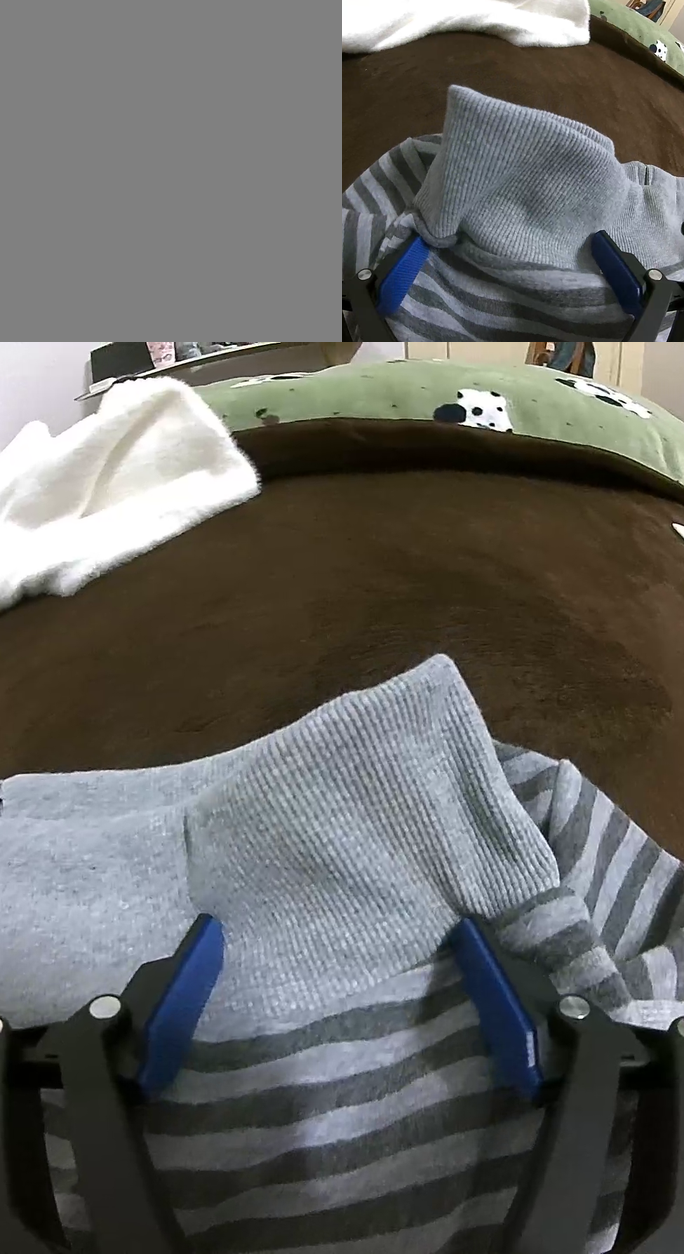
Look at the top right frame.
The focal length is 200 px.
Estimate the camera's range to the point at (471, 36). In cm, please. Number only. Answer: 25.7
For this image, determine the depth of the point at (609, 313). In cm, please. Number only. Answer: 6.5
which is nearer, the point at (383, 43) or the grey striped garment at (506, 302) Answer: grey striped garment at (506, 302)
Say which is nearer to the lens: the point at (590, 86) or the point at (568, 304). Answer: point at (568, 304)
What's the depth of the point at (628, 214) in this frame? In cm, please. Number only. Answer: 11.9
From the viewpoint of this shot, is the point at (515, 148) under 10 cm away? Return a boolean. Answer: True
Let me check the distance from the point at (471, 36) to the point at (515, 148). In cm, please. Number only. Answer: 27.8
